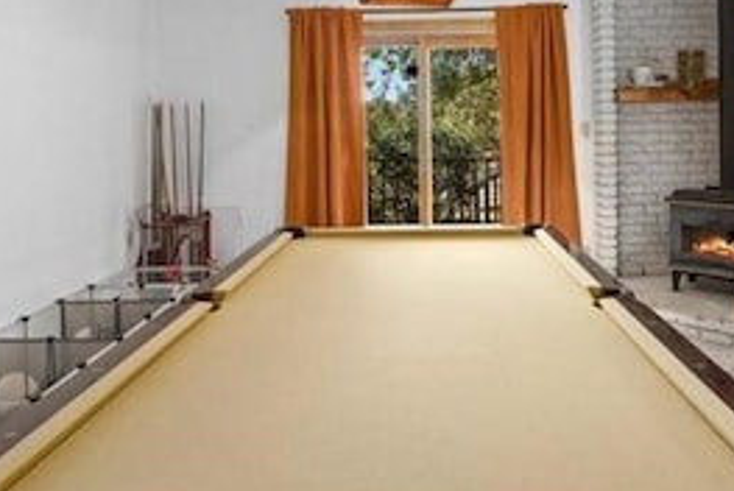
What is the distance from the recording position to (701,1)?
5165 millimetres

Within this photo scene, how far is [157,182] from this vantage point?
547cm

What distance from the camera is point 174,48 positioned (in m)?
5.57

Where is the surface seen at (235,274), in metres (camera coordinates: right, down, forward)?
(-0.44, 0.08, 2.78)

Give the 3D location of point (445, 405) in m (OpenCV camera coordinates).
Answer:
(0.15, 0.29, 1.56)

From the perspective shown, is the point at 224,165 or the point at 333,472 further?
the point at 224,165

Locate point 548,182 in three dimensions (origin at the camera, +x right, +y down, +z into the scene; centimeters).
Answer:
(126, -45, 550)

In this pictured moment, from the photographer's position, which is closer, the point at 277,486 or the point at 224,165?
the point at 277,486

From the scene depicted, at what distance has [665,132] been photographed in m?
5.31

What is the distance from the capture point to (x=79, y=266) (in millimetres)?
4523

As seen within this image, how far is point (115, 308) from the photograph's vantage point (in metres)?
4.29

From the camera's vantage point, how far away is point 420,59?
5.64 metres

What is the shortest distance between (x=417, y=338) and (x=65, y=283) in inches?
114

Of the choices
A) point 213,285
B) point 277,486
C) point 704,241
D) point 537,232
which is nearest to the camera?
point 277,486

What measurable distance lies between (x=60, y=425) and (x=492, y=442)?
2.41 feet

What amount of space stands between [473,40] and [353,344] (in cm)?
406

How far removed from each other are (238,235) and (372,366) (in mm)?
4039

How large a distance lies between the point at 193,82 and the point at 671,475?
489cm

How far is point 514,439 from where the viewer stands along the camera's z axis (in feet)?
4.62

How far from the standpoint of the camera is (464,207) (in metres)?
5.88

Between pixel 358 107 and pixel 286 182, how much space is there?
72 cm

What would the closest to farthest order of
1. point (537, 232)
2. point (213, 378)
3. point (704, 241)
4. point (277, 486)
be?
point (277, 486), point (213, 378), point (537, 232), point (704, 241)

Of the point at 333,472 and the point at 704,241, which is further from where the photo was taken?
the point at 704,241
